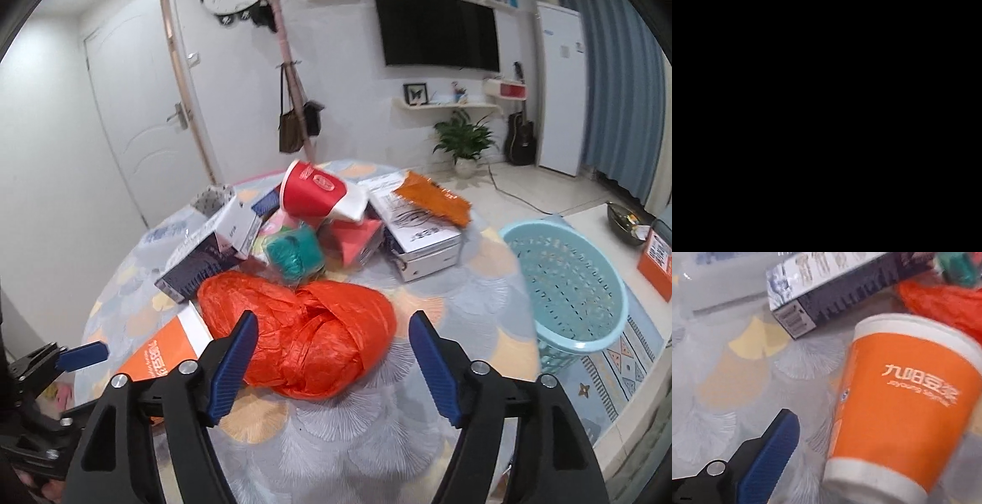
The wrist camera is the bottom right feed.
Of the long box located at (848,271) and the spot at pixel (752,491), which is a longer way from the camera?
the long box located at (848,271)
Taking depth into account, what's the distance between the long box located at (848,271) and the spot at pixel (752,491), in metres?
approx. 0.162 m
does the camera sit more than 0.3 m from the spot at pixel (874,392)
no
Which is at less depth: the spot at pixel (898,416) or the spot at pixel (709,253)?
the spot at pixel (898,416)
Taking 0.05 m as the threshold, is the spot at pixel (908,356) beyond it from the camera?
yes
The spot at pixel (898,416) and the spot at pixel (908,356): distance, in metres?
approx. 0.030 m
